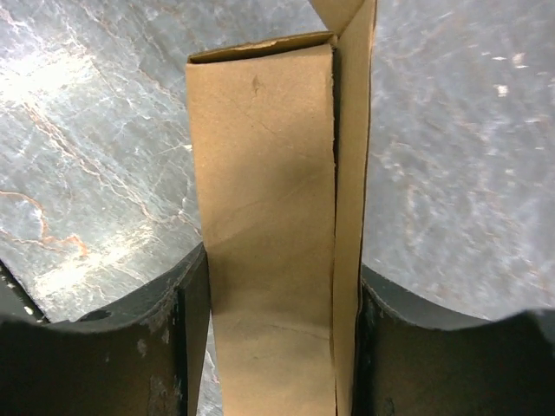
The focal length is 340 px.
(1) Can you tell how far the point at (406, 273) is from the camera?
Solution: ~26.6 centimeters
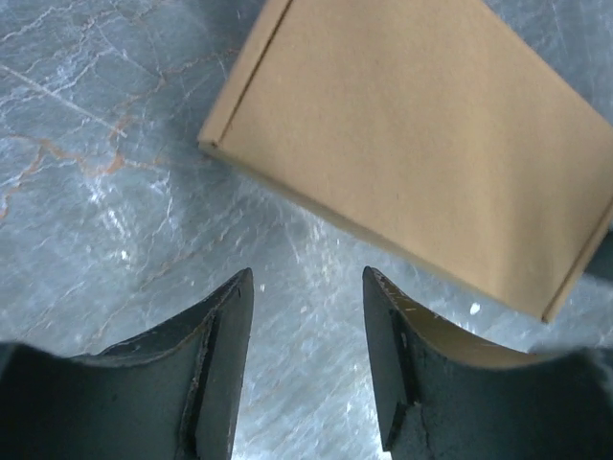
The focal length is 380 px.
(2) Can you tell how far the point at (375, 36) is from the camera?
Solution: ~12.5 centimeters
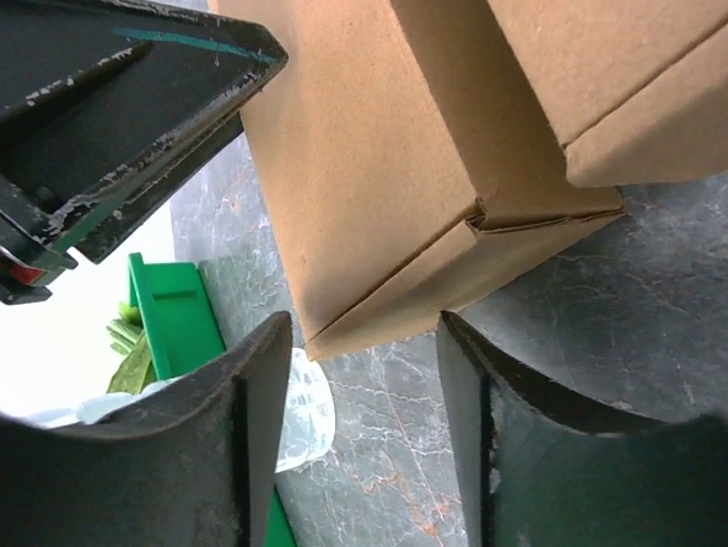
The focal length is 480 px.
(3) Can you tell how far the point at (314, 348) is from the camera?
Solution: ~15.4 centimeters
